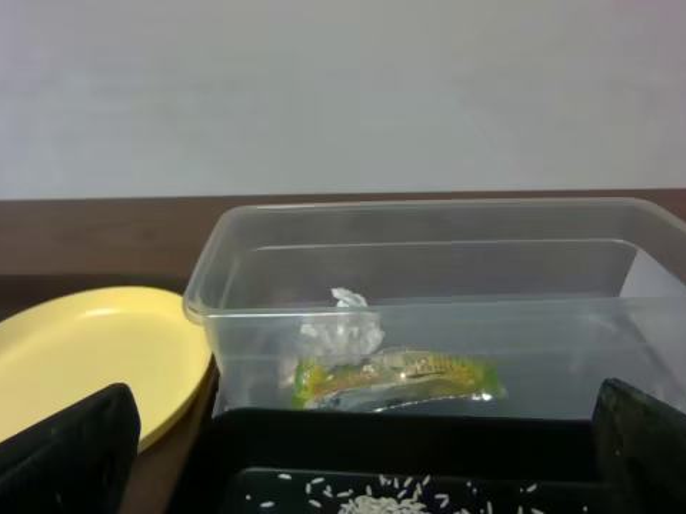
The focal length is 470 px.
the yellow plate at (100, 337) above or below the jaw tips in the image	Above
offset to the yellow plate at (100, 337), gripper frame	Left 20.5cm, down 14.1cm, forward 23.3cm
